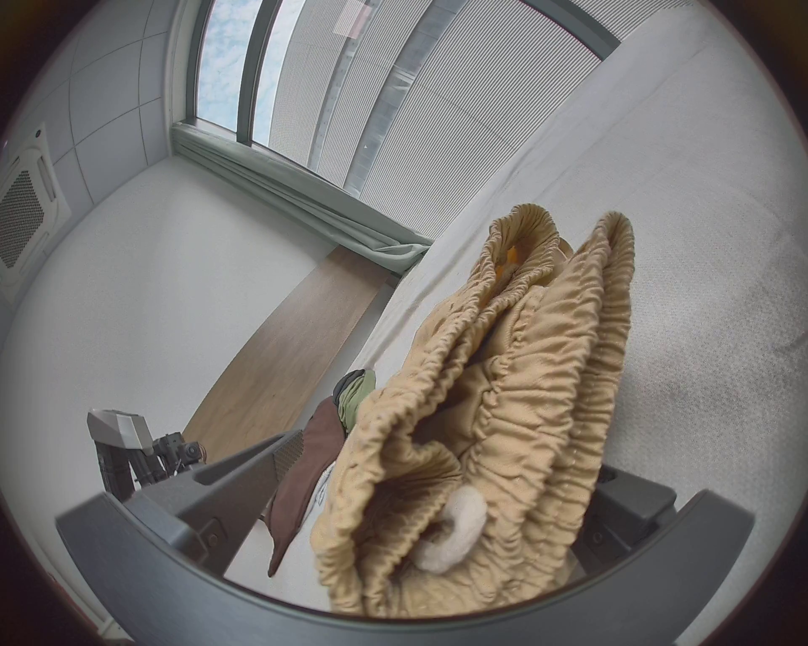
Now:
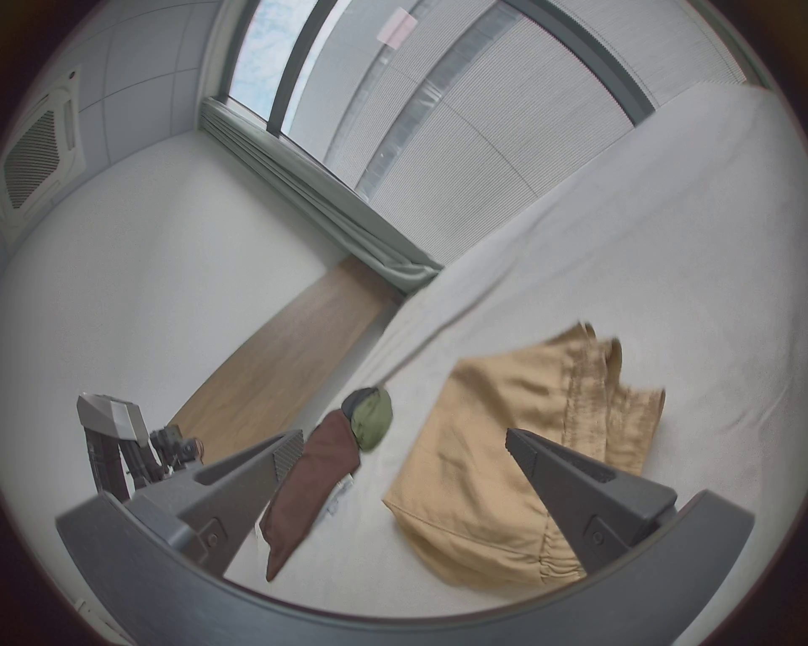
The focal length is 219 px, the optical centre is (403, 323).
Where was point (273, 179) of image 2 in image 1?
[252, 186]
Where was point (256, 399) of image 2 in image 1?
[260, 400]
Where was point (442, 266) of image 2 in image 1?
[432, 241]
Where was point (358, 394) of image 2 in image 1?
[346, 379]
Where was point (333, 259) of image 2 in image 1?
[321, 253]
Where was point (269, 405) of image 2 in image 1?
[274, 404]
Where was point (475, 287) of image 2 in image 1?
[454, 250]
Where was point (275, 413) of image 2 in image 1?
[280, 411]
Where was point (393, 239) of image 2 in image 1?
[377, 222]
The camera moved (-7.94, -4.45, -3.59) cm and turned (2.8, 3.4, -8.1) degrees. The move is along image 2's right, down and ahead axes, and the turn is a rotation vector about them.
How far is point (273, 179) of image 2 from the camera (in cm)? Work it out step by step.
Same point in image 1: (252, 186)
Lens distortion: too large to triangulate
Depth by eye ≈ 116.6 cm
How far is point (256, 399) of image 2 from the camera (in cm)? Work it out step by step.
Same point in image 1: (260, 400)
Lens distortion: too large to triangulate
Depth by eye ≈ 78.4 cm
